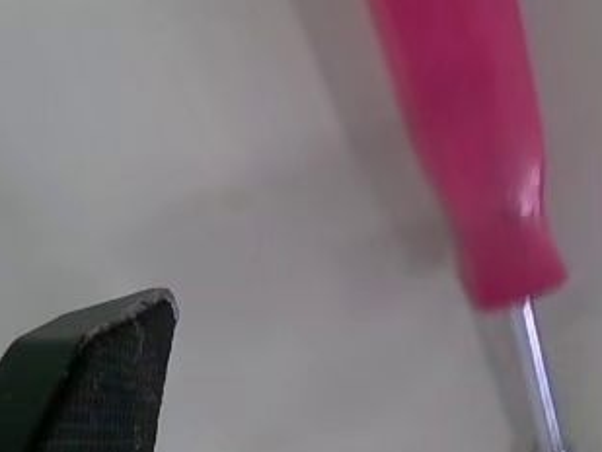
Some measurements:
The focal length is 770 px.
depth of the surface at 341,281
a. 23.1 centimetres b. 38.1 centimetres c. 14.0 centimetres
c
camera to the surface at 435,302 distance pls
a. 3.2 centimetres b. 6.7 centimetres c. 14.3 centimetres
c
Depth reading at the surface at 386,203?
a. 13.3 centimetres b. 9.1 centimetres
a
